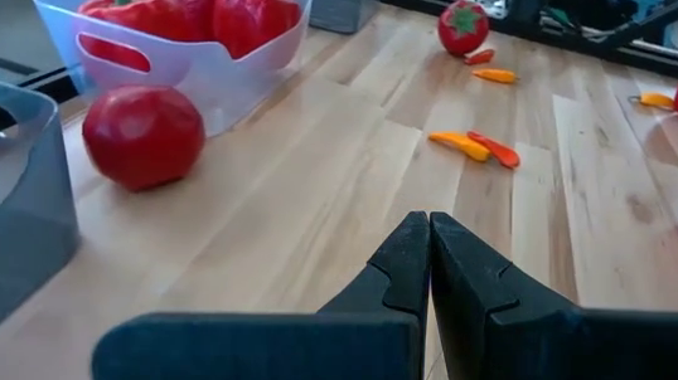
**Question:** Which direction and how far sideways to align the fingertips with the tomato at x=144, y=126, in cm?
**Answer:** My estimate is 15.5 cm to the left.

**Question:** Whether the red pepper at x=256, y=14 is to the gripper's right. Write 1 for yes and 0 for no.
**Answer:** 0

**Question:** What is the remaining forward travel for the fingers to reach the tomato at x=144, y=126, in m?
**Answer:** The tomato at x=144, y=126 is 0.130 m ahead.

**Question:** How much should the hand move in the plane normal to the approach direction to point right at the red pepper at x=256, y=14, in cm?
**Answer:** You'd move 12.9 cm to the left and 5.5 cm up.

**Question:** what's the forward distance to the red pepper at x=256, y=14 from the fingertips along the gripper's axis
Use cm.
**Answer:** That'd be 27.2 cm.

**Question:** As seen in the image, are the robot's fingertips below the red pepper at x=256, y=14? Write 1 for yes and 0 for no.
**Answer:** 1.

